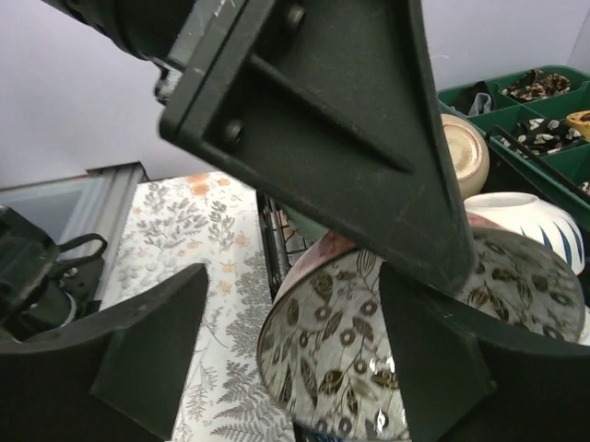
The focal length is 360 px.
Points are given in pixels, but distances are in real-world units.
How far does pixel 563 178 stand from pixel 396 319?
0.292 metres

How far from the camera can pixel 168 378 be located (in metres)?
0.105

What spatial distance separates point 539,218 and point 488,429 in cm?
23.9

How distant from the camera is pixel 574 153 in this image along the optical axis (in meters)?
0.435

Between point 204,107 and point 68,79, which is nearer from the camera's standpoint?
point 204,107

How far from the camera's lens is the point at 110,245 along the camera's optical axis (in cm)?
48.7

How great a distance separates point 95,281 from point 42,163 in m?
0.295

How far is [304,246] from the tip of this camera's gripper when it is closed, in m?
0.264

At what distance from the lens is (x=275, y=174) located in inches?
3.40

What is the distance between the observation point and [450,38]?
1.763 ft

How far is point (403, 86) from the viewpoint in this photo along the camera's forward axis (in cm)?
8.9

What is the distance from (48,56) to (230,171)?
0.570m

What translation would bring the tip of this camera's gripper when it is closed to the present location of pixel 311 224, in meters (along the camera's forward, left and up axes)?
(0.226, -0.018, 0.020)

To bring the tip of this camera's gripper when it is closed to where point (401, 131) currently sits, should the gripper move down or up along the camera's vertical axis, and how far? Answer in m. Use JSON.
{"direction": "up", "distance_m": 0.042}

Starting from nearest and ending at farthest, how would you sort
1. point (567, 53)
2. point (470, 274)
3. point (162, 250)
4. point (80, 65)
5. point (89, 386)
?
1. point (89, 386)
2. point (470, 274)
3. point (162, 250)
4. point (80, 65)
5. point (567, 53)

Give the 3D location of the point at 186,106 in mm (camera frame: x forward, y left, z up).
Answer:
(75, 22, 25)

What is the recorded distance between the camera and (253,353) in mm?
355

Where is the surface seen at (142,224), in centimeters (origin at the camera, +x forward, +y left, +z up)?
(51.2, 21.7, 0.1)

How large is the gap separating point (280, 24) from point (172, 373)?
0.101m

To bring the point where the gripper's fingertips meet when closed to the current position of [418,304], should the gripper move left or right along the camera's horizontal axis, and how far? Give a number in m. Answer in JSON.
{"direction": "right", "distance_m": 0.036}

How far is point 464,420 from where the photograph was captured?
0.245ft

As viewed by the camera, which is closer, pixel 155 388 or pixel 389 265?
pixel 155 388

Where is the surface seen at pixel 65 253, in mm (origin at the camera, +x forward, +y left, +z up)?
(456, 291, -36)

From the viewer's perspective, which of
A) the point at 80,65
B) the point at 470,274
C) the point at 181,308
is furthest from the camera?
the point at 80,65

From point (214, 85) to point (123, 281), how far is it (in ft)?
1.388

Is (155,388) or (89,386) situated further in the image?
(155,388)

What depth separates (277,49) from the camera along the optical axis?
3.30 inches
